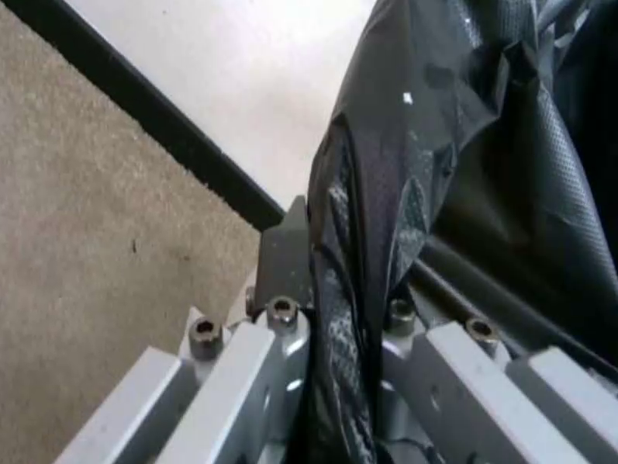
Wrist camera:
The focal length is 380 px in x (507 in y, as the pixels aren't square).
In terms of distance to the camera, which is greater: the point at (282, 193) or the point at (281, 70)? point at (282, 193)
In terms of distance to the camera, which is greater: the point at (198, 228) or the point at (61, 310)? point at (198, 228)
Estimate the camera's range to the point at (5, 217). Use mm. 356
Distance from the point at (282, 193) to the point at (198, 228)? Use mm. 139
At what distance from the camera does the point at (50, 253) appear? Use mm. 376
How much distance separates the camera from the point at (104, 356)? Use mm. 381
